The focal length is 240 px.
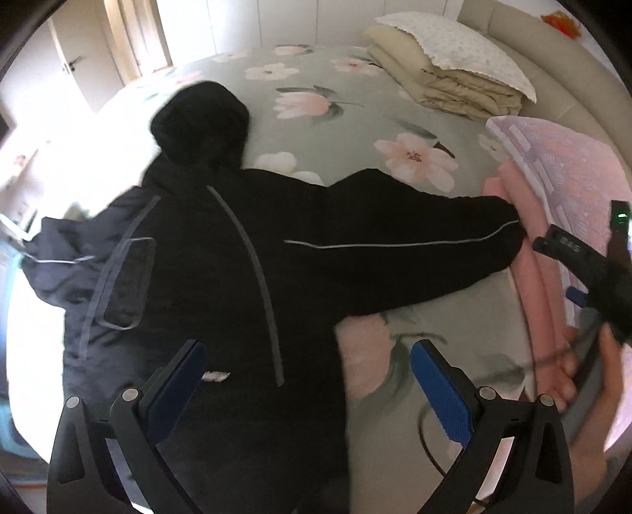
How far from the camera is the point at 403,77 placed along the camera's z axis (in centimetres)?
65.3

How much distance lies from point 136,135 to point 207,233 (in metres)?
0.546

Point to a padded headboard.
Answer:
(572, 99)

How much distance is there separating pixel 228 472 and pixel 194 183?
18.90 inches

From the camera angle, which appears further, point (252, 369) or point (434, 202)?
point (434, 202)

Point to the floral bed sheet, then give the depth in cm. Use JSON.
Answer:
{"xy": [336, 118], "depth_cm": 55.0}

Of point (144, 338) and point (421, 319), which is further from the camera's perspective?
point (421, 319)

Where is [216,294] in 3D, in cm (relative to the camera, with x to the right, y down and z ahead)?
(-13.7, 3.5, 33.3)

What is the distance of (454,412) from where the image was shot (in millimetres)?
67

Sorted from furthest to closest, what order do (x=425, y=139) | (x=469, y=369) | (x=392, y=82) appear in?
(x=392, y=82) → (x=425, y=139) → (x=469, y=369)

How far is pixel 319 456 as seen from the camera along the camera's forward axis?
0.256m

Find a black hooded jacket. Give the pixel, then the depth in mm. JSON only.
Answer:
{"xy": [221, 253], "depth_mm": 359}

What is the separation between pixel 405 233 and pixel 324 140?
0.990ft

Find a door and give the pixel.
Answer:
[91, 51]

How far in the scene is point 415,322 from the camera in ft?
1.197

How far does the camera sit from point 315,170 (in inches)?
18.40

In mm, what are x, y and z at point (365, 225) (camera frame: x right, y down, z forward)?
(84, -72, 378)

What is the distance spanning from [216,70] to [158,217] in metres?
0.804

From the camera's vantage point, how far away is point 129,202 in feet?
1.270

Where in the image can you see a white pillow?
(454, 67)

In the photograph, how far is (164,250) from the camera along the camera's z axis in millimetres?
353

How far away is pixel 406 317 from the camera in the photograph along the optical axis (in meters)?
0.366
